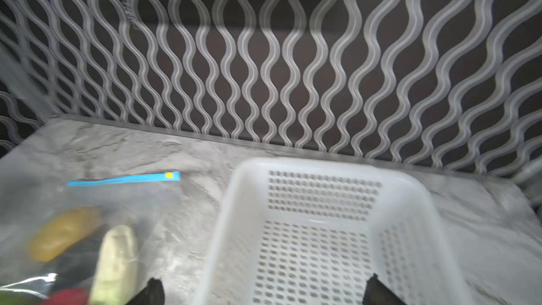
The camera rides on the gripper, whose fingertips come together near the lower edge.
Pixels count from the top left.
[request] How far sideways must you move the gripper to be aligned with the food at (x=73, y=225) in inches? Return JSON. Count right as positive.
[reply] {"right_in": -11.9}
[request] Do we move right or left to line up with the white perforated basket at (x=318, y=225)? Return JSON.
[reply] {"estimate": "right"}
[request] How far ahead, along the approach direction, is the food at (x=73, y=225) from the gripper fingers in inches? Return JSON.
[reply] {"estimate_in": 7.7}
